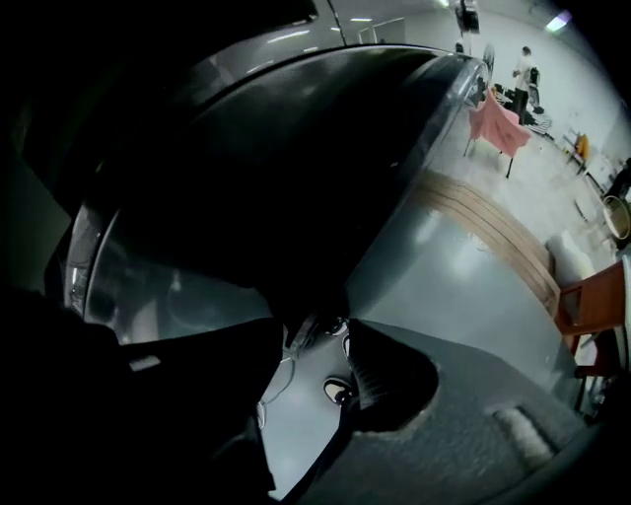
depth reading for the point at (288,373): 58.9 cm.
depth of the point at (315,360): 58.4 cm.
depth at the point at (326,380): 53.3 cm.
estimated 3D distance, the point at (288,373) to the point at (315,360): 15.8 cm.
